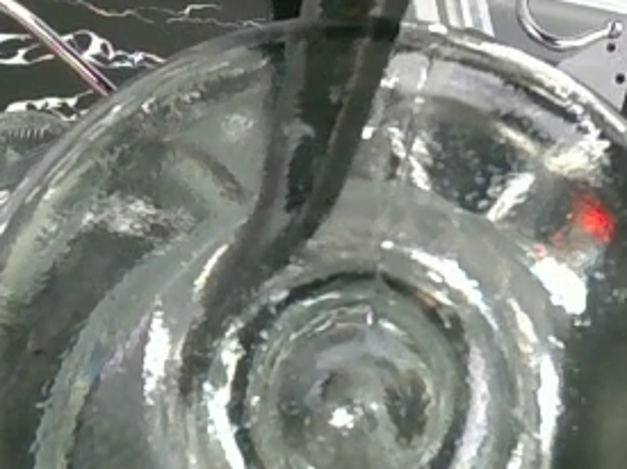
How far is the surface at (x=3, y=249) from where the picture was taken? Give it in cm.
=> about 7.1 cm
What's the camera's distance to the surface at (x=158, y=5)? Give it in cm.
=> about 63.9 cm
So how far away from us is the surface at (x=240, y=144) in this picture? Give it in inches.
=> about 3.0 in
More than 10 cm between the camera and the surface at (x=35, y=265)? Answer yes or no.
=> no
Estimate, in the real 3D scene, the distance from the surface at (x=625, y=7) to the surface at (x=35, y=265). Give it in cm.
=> about 82.9 cm
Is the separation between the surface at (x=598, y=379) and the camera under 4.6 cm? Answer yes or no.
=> no
